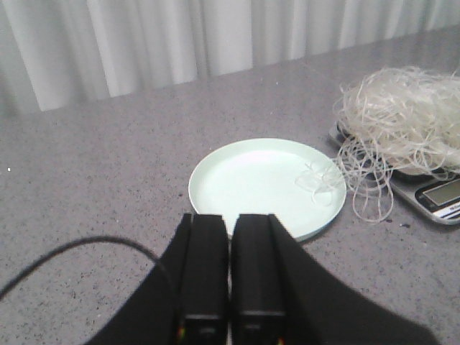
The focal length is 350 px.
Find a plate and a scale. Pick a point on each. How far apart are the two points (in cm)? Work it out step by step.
Plate: at (248, 176), depth ~ 45.7 cm
Scale: at (435, 198), depth ~ 37.6 cm
Gap across the image ~ 19.4 cm
Depth gap = 45.7 - 37.6 = 8.1 cm
Distance = sqrt(gap across the image**2 + depth gap**2) = sqrt(19.4**2 + 8.1**2) = 21.0 cm
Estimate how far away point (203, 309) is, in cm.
7.5
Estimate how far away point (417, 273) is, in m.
0.33
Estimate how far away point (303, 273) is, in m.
0.08
